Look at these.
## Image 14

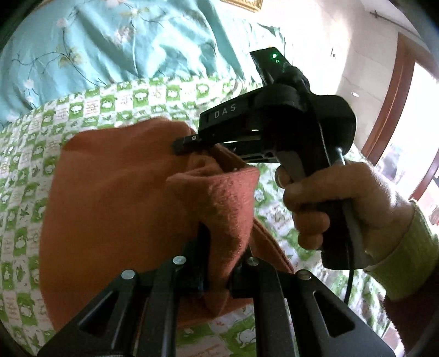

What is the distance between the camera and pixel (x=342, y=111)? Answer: Somewhere near 8 centimetres.
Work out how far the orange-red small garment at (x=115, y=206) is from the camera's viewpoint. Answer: It's roughly 14 centimetres from the lens.
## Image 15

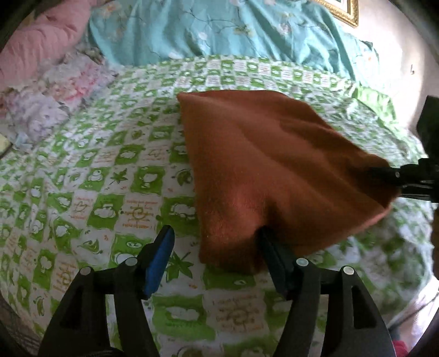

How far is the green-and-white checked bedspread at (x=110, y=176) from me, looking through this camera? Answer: About 18 centimetres from the camera.
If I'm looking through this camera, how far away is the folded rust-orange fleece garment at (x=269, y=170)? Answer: Approximately 14 centimetres.
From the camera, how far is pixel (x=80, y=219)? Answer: 14 centimetres, roughly.
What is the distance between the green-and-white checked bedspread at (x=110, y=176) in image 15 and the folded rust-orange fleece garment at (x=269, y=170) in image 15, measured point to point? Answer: roughly 18 centimetres
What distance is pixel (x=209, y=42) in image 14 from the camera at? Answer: Depth: 36 centimetres.
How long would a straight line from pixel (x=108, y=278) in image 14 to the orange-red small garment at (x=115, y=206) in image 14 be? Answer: Somewhere around 7 centimetres.
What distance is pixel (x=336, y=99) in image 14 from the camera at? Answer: Around 8 centimetres.
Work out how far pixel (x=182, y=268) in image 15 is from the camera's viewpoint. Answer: Around 12 centimetres.
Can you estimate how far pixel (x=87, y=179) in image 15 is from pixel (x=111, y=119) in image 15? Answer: The distance is about 17 centimetres.
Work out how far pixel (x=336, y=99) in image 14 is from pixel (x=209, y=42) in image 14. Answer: I'd say 45 centimetres.
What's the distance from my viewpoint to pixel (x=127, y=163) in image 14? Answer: 18 centimetres or so.
